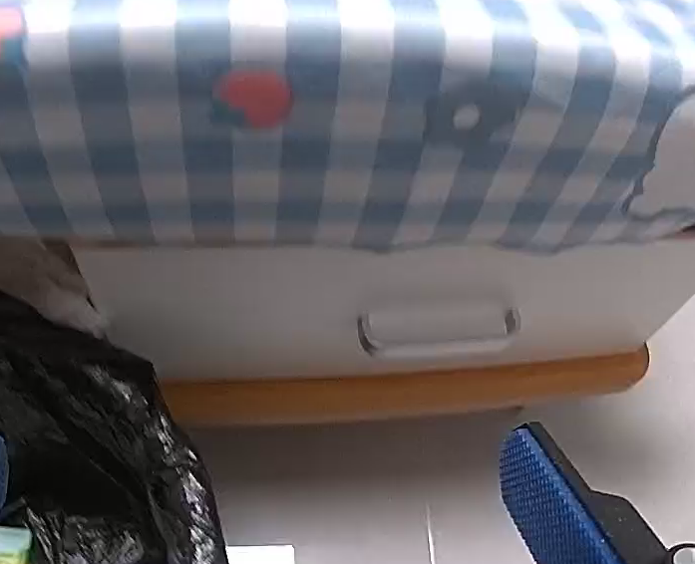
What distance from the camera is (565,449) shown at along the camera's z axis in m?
0.60

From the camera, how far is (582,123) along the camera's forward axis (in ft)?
0.62

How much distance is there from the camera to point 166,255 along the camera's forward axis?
0.28 meters

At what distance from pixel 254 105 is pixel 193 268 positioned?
5.53 inches

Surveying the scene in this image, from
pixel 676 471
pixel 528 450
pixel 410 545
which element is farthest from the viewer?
pixel 676 471

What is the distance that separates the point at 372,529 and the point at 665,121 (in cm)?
44.8

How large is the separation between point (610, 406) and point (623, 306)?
28.5cm

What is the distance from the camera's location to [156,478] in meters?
0.28

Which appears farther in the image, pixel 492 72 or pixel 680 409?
pixel 680 409

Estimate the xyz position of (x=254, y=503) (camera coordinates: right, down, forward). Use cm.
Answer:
(-8.0, 20.1, 52.7)

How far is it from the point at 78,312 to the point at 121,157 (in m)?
0.16

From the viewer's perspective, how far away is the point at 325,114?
0.574 ft

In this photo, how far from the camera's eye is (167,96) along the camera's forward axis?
16.1cm

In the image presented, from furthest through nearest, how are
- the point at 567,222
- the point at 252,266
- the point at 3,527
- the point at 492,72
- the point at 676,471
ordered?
the point at 676,471 > the point at 3,527 > the point at 252,266 > the point at 567,222 > the point at 492,72

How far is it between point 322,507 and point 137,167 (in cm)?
43.0

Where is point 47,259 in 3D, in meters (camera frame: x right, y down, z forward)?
(-0.173, -0.012, 0.327)

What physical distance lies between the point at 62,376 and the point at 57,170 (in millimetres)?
162

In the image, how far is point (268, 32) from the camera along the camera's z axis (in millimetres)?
154

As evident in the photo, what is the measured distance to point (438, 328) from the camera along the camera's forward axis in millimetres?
371

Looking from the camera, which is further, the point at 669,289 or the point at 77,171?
the point at 669,289

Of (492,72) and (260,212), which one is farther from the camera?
(260,212)

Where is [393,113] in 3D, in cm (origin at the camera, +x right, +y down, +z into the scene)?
(1.4, -5.0, 17.8)

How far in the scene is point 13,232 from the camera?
206 mm
